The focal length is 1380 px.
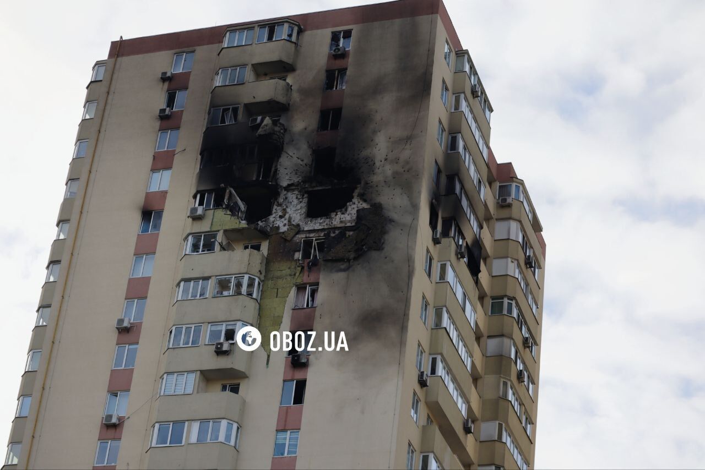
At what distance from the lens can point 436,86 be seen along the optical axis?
2776 inches

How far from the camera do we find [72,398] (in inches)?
2594

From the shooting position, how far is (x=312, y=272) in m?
65.6

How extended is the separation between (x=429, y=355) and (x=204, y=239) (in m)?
12.6

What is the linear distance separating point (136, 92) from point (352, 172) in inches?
575

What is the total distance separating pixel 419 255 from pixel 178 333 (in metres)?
12.0

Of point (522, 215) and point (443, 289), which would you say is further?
point (522, 215)

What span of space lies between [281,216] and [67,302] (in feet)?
37.9

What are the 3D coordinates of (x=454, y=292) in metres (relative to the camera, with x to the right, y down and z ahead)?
(5.01, 2.84, 68.06)

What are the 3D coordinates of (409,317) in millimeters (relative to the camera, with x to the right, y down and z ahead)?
(2603, 3760, 63000)

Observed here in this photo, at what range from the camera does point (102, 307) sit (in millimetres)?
68125

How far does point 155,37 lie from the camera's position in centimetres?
7750

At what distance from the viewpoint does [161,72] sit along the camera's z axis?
7562 cm

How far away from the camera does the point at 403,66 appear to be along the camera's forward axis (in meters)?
70.5

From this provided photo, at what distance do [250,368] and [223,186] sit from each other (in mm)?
10525

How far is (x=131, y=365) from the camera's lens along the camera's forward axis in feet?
216

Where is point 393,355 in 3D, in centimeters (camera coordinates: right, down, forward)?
(185, 541, 6203)

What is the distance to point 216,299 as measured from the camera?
65.6 metres

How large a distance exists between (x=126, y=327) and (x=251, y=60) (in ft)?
53.8

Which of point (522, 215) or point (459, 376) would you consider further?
point (522, 215)
